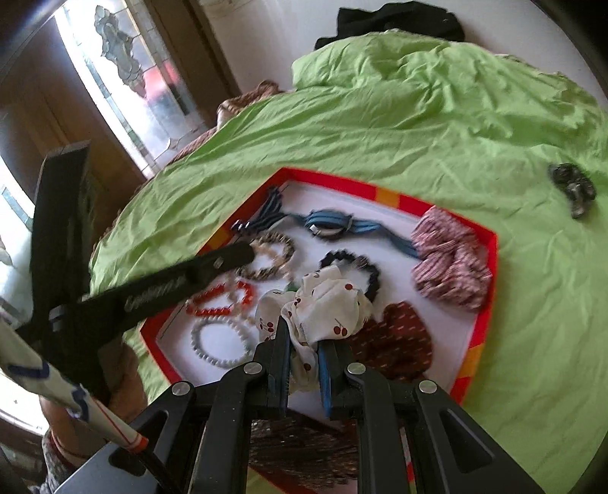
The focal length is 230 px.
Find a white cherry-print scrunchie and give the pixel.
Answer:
(323, 304)

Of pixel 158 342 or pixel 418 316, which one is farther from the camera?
pixel 158 342

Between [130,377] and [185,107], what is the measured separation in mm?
1065

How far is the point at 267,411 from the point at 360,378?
0.112 feet

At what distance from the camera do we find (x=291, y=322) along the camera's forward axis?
107mm

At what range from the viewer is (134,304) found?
0.255ft

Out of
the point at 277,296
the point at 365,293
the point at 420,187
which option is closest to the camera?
the point at 277,296

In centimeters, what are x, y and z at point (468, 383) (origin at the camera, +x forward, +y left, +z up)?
(10.9, -11.2, -8.0)

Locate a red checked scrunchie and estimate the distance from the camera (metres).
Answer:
[452,262], 0.158 metres

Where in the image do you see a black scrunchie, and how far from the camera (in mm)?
(361,266), 199 mm

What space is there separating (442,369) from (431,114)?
1.363 ft

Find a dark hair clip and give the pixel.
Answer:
(574,188)

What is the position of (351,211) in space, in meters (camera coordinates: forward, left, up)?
(0.249, -0.057, 0.056)

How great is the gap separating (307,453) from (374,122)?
45.1cm

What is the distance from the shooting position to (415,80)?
30.7 cm

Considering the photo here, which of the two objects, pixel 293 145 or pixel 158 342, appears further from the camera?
pixel 293 145

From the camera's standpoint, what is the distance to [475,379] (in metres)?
0.127

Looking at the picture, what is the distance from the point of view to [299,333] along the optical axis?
10.2 centimetres

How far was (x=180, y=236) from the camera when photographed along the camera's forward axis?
0.985 ft

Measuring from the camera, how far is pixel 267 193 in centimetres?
28.2

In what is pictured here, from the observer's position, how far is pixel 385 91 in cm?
32.4

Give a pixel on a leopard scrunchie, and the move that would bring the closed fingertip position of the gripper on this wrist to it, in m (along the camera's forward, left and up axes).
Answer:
(270, 258), offset (0.108, 0.031, 0.040)

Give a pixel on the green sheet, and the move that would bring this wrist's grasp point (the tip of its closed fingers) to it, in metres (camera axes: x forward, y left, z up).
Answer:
(418,114), offset (0.191, -0.213, 0.303)
